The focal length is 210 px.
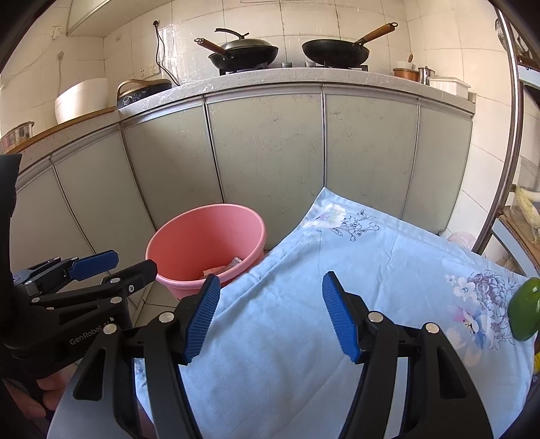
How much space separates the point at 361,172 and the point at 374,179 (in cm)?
6.9

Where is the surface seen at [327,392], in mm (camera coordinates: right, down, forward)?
(55, 163, 144)

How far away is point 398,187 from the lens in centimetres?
74.6

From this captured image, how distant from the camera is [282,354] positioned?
186mm

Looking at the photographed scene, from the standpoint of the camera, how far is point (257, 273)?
274 millimetres

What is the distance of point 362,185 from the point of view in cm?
75.2

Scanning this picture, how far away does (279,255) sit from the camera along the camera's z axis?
0.979 feet

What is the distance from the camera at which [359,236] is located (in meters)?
0.311

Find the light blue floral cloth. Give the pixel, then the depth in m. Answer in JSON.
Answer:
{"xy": [374, 276], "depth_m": 0.254}

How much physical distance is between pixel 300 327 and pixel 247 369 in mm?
76

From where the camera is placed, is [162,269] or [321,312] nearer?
[321,312]

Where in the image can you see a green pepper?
[525,314]

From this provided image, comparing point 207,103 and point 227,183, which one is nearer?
point 207,103

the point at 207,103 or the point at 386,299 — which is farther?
the point at 207,103

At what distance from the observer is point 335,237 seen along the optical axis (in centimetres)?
31.7

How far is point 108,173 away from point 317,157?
768mm

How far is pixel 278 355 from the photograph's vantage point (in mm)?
185

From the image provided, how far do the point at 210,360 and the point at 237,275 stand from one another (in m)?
0.126

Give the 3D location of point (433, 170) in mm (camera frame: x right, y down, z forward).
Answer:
(715, -231, 684)
